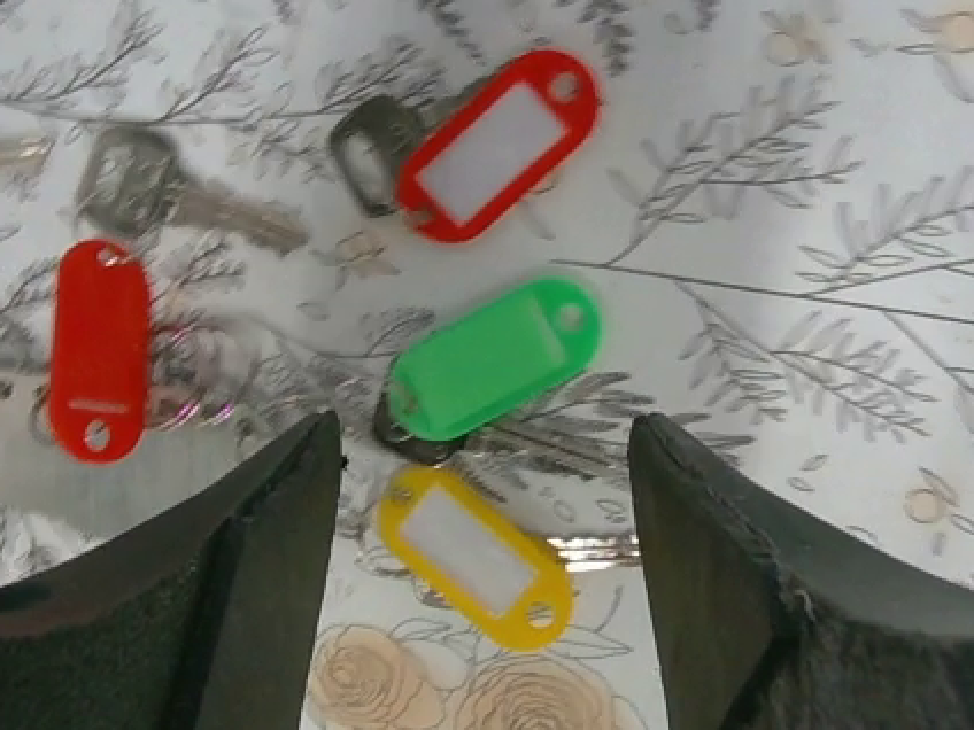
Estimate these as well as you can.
Q: Along the approach direction, how far is the red-tagged key at (x=536, y=111) past the fingertips? No need to be exact. Say it as you would aloud.
A: seventy millimetres
Q: distance left right from fingers to the yellow key at (x=499, y=575)? No need to be exact. Say it as you would aloud.
A: three millimetres right
Q: How far should you strafe to line up with the red-tagged key at (x=536, y=111)? No need to be exact. Say it as you would aloud.
A: ten millimetres right
